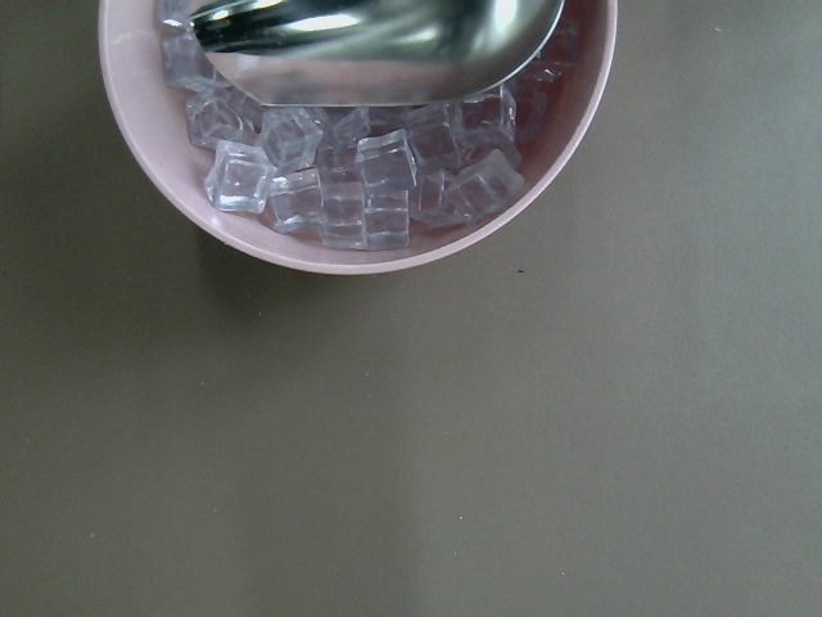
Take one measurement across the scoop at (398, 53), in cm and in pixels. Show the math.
True size: about 13.3 cm
Endpoints: (207, 53), (536, 53)
Apparent size = 536 - 207 = 329 px
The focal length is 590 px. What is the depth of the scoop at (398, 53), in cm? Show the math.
Depth = focal length * true size / apparent size = 590 * 13.3 / 329 = 23.9 cm
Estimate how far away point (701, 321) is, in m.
0.31
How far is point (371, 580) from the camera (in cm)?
31.6
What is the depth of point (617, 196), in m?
0.32
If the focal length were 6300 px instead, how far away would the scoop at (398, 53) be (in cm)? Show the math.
Depth = focal length * true size / apparent size = 6300 * 13.3 / 329 = 254.7 cm
